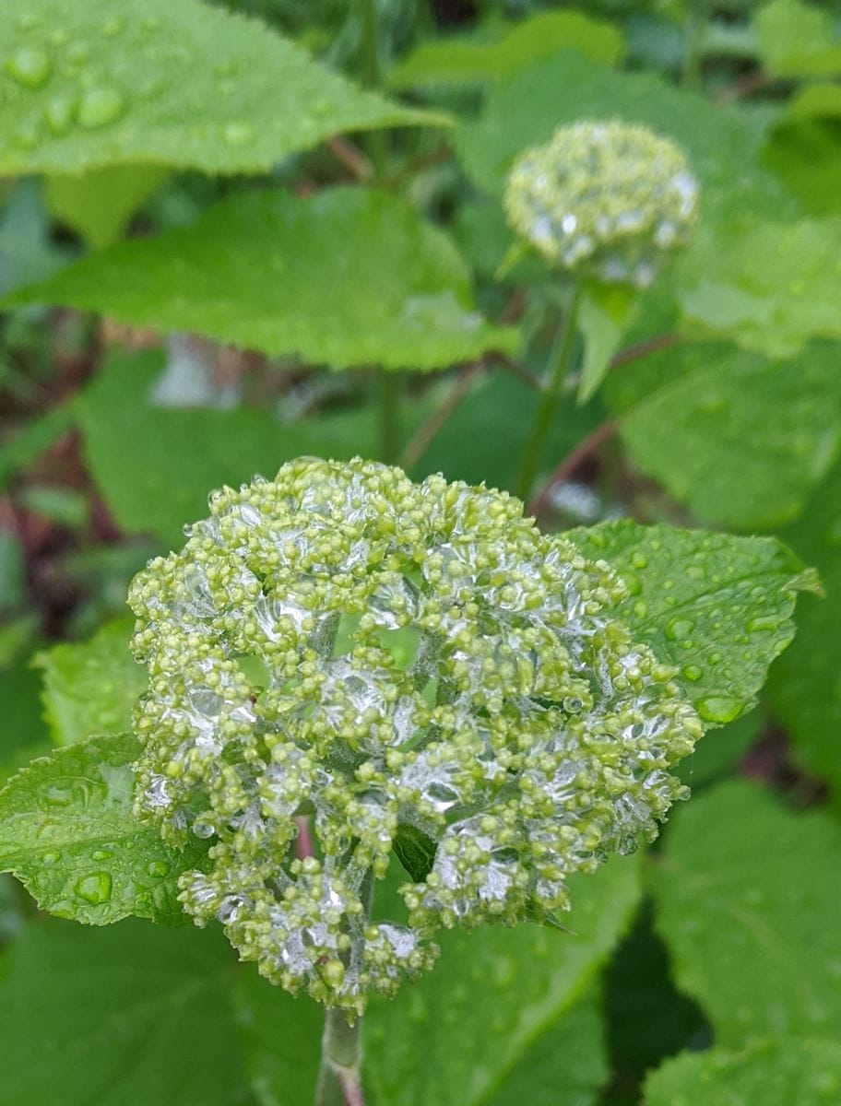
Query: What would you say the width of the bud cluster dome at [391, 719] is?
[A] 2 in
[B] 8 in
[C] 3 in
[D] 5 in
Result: C
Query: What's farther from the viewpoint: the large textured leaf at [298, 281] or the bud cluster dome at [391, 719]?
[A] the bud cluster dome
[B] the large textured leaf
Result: B
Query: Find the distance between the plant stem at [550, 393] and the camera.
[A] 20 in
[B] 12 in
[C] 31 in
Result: B
